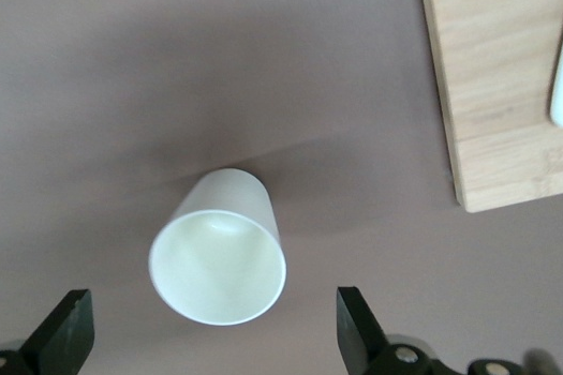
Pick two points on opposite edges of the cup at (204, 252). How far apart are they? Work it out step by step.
True size ≈ 7.5 cm
Opposite edges: (149, 266), (278, 234)
Size in pixels = √((278 - 149)² + (266 - 234)²) = 133 px
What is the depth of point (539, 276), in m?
0.309
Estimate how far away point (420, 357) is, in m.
0.102
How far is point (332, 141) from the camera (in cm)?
28.5
